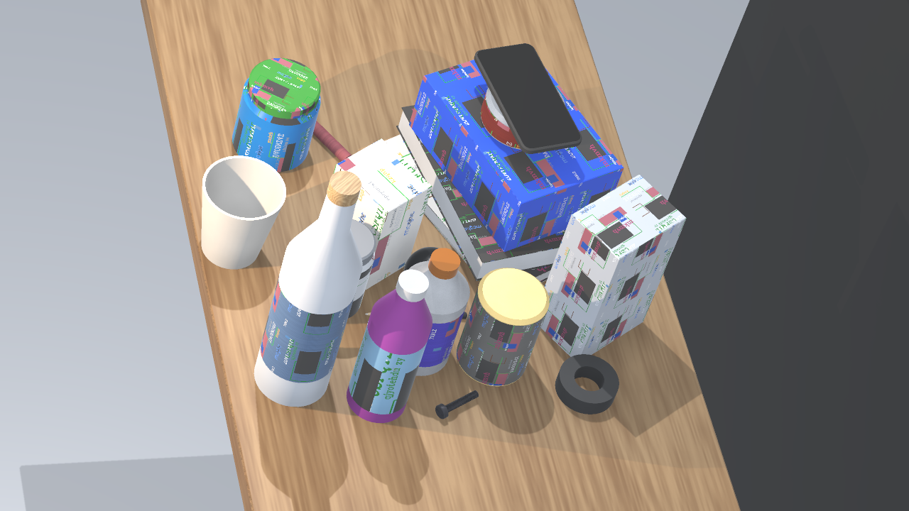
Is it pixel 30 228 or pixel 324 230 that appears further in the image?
pixel 30 228

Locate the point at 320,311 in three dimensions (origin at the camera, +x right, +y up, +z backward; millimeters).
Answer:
(-129, -54, -2832)

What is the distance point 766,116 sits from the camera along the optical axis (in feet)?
11.491

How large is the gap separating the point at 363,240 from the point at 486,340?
0.160m

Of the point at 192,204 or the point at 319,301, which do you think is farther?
the point at 192,204

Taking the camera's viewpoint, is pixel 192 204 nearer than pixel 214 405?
Yes

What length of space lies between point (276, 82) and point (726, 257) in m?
0.780

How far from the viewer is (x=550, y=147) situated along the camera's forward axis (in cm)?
301.6

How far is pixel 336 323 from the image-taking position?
2.858 metres

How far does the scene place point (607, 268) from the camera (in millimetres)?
2953

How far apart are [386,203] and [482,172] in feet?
0.442

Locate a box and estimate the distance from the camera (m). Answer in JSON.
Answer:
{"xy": [610, 266], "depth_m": 2.948}

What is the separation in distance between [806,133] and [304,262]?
0.821m

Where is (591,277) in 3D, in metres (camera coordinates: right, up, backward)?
(0.138, -0.023, -2.979)

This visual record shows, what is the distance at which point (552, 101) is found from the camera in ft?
10.027

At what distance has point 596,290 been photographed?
2.982 metres

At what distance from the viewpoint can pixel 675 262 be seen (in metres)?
3.798

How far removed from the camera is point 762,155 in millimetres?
3519
